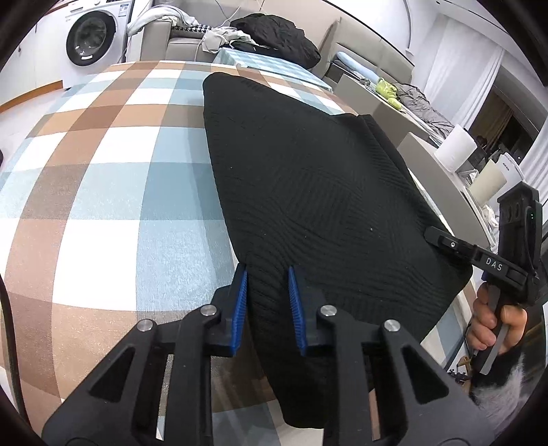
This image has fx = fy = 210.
Input: Which is closer to where the photo was taken from, the surface at 352,222 or the surface at 241,103?
Output: surface at 352,222
Input: Along the viewing direction, how far away is the surface at 126,121, in cm? Number only.
Output: 21.2
Input: Is the separation between the surface at 247,195 and the camera under 29 cm? Reply YES or NO.
Output: YES
Input: How far into the scene is the surface at 423,310, counting from the camera, in cm? Number only.
Output: 15.5
Input: How far from the surface at 126,121 is the surface at 352,222, in cm? Number only.
Output: 29.7
Input: Report the depth value at the surface at 256,192. Report lengths in cm. Number only.
Output: 16.8
Input: Compute the depth of the surface at 363,234 in camera coordinates. Report lengths in cm. Number only.
Output: 18.5
